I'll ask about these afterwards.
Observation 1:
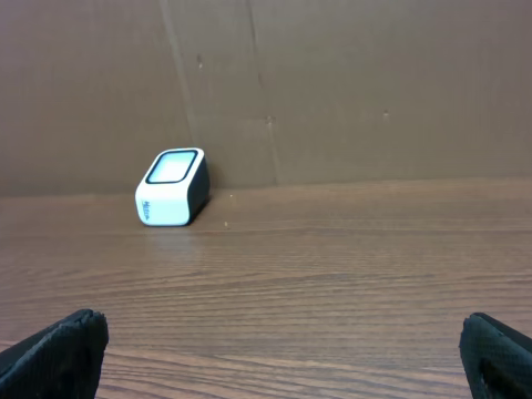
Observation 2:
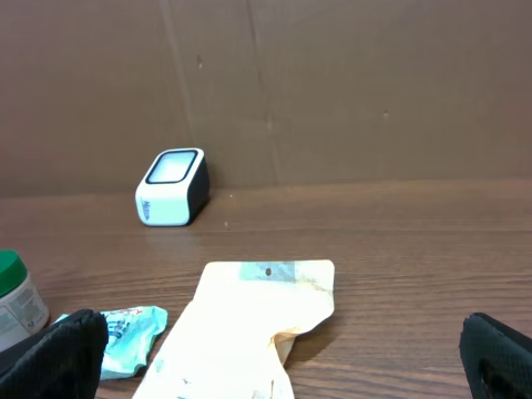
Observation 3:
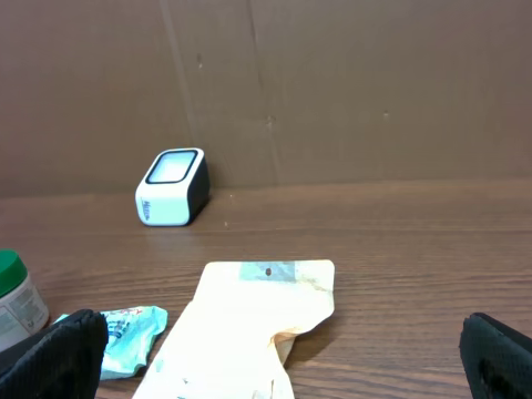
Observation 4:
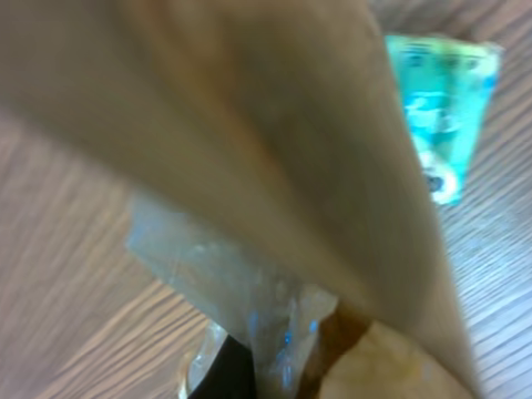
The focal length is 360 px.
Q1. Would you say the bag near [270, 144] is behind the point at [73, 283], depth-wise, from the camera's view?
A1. No

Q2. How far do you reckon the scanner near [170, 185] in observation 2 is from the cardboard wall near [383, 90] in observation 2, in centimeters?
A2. Around 36.4 cm, point to point.

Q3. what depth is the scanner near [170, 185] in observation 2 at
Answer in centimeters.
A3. Depth: 56.7 cm.

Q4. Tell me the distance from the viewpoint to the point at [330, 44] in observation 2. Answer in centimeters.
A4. Around 54.3 cm.

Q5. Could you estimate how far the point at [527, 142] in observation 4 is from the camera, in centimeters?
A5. It's roughly 17.5 cm from the lens.

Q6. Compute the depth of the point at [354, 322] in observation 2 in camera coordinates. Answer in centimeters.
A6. About 33.5 cm from the camera.

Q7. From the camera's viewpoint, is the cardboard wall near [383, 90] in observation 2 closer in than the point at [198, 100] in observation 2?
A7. Yes

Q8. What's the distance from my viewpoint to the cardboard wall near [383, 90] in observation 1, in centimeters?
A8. Its depth is about 55.2 cm.

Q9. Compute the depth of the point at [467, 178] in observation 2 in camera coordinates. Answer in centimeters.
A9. That's 57.4 cm.

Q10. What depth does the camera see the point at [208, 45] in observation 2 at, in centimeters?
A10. Close to 59.2 cm.

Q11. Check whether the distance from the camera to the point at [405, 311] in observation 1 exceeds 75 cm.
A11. No

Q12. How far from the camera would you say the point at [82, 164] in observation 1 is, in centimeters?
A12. 77.4 cm.

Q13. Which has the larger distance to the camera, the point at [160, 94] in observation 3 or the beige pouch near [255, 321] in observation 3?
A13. The point at [160, 94] in observation 3, by depth.

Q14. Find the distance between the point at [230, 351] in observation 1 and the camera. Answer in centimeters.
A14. About 33.1 cm.

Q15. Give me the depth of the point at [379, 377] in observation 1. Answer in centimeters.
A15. The depth is 28.0 cm.

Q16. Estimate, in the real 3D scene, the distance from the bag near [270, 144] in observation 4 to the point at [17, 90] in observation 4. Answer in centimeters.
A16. Around 15.1 cm, point to point.

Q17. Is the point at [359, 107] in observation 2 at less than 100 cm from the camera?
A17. Yes

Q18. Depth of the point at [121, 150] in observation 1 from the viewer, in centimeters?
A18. Depth: 73.0 cm.

